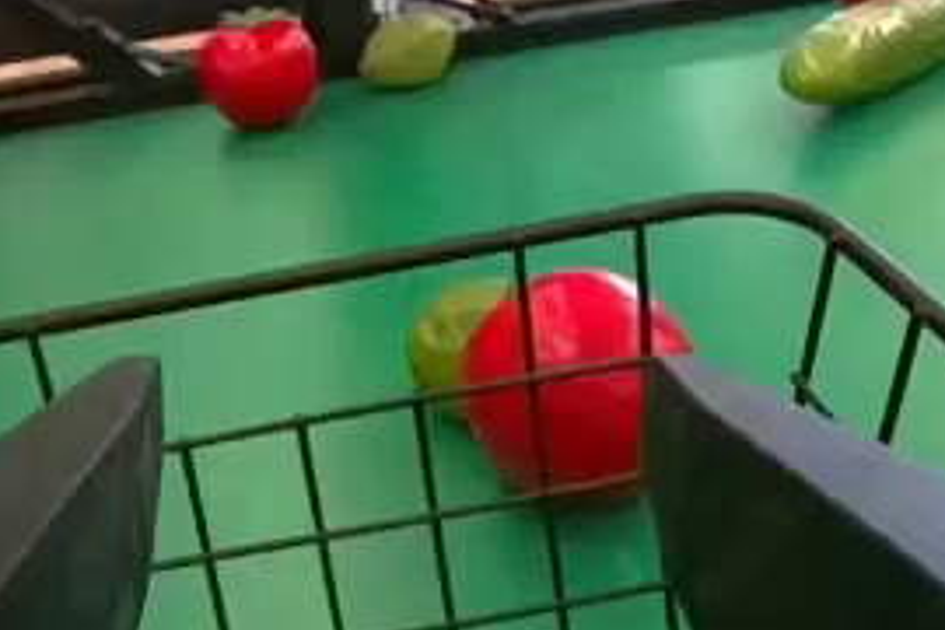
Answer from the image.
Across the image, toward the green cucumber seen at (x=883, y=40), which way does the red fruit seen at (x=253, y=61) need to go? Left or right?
Right

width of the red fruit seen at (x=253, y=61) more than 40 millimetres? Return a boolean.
True

